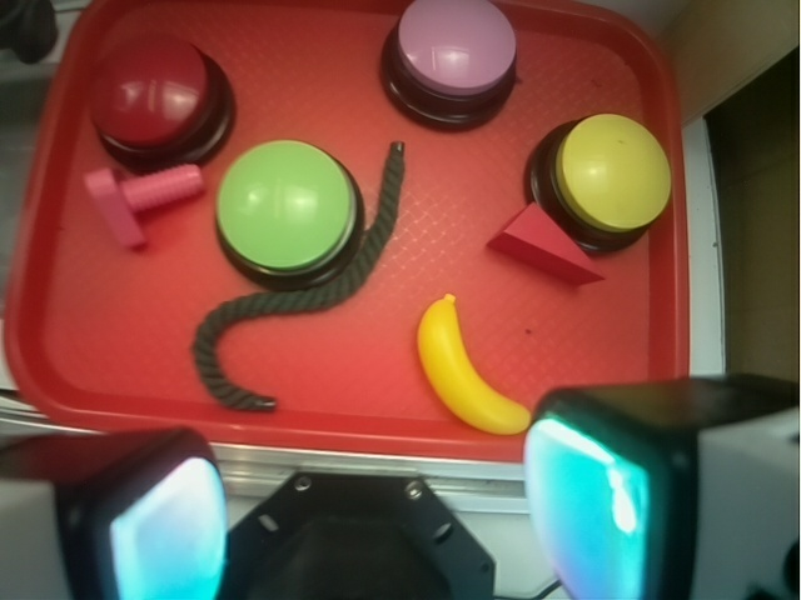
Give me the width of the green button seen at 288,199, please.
About 7.3 cm.

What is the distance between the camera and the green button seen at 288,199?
About 21.9 cm.

